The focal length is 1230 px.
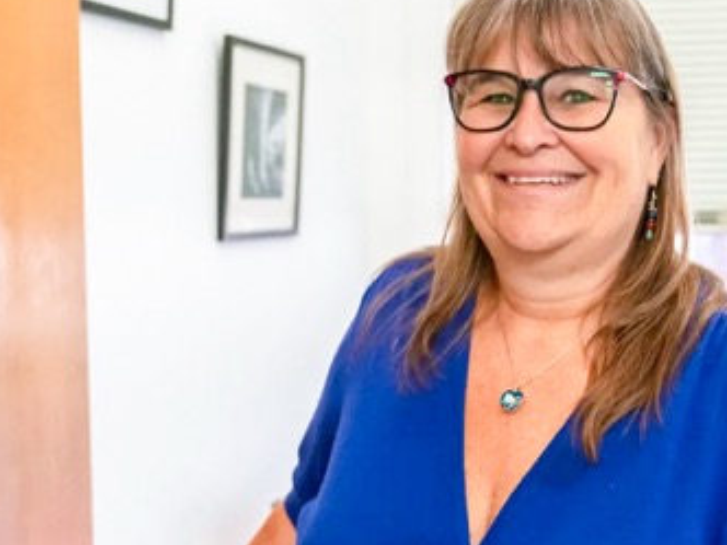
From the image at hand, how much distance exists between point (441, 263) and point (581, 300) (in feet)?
0.63

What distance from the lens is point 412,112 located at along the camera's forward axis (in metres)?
2.86

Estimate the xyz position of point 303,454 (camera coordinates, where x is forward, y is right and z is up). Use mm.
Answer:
(1474, -72, -218)

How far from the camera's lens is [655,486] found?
1136 millimetres

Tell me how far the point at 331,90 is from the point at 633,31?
125cm

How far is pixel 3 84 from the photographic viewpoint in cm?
105

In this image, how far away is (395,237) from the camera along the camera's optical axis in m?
2.80

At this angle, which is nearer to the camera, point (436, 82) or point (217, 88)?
point (217, 88)

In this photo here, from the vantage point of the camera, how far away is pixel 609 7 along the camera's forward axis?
1.22m

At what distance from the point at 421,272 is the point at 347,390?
172 mm

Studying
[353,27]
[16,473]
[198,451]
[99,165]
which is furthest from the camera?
[353,27]

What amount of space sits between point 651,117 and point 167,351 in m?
0.79

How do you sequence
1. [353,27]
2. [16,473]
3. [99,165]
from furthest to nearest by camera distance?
[353,27], [99,165], [16,473]

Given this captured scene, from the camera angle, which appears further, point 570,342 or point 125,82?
point 125,82

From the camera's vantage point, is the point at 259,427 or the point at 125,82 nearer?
the point at 125,82

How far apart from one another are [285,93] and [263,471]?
653 millimetres

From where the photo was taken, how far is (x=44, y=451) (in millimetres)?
1143

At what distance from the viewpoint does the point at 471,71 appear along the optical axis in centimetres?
127

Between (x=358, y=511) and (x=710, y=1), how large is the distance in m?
1.85

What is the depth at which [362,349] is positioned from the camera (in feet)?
4.57

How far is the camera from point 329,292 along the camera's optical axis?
7.98 ft

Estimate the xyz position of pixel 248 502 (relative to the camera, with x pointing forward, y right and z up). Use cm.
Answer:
(206, -19, -38)

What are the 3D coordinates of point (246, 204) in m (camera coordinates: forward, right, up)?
(1.98, -0.19, 0.11)
